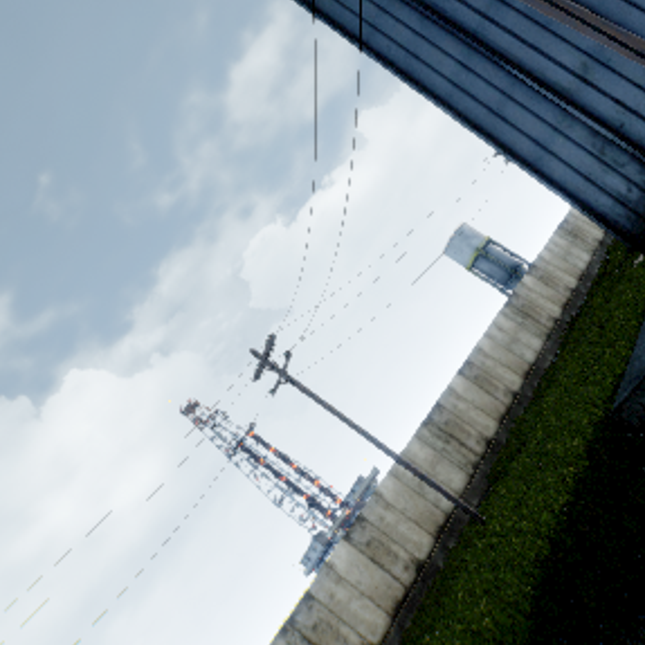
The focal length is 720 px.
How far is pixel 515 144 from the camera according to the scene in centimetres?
1328

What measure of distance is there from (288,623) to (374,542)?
443cm

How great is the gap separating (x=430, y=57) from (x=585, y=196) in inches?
163

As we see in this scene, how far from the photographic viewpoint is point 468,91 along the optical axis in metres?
13.5

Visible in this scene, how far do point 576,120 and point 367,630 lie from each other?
18.6m

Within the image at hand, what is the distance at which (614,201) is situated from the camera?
1237 cm

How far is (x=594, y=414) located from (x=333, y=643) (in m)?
12.2

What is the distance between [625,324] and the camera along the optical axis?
69.6 feet

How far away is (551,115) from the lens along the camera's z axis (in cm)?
1257

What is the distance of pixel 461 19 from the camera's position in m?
13.1

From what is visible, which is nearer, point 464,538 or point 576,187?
point 576,187

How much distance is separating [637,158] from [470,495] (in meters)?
20.3

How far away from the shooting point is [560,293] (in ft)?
137

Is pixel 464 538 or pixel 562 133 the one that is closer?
pixel 562 133

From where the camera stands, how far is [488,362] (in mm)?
35645

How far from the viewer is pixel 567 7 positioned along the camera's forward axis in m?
6.54

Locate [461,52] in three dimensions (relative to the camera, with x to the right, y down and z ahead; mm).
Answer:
(2705, -5251, 13337)

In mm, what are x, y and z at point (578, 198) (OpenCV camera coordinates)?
(4687, -2305, 12810)

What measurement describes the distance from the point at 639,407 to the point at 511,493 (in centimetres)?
895

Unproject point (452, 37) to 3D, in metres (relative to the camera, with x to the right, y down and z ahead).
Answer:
(2.54, -5.57, 13.35)
